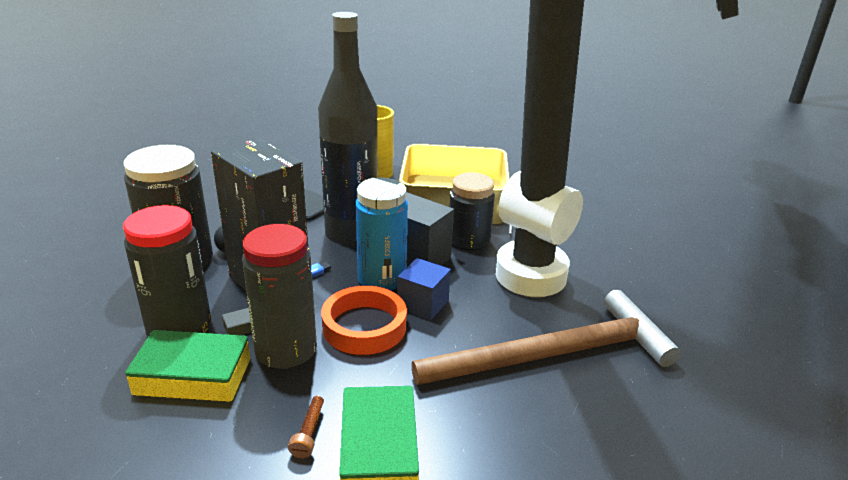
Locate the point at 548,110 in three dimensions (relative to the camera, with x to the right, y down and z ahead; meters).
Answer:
(0.132, -0.138, 0.689)

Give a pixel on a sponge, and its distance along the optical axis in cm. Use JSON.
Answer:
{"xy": [189, 365], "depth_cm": 63.9}

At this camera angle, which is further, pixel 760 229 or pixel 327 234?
pixel 760 229

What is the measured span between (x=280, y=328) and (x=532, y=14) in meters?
0.403

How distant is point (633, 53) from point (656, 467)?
1487 millimetres

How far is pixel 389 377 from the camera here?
0.678 meters

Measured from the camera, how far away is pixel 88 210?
96.2cm

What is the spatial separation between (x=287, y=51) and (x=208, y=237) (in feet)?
3.387

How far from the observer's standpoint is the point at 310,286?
2.150 ft

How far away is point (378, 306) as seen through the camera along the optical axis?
777 millimetres

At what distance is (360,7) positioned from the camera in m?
2.239

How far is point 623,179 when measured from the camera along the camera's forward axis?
3.645 ft

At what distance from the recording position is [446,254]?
86.5 centimetres

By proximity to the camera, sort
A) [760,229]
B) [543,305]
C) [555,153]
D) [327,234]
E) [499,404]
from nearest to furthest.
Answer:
1. [499,404]
2. [555,153]
3. [543,305]
4. [327,234]
5. [760,229]

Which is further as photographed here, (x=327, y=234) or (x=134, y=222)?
(x=327, y=234)

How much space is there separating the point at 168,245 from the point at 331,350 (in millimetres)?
203

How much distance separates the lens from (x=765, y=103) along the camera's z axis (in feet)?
4.869

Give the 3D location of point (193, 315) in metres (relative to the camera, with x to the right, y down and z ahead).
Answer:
(-0.248, 0.081, 0.697)
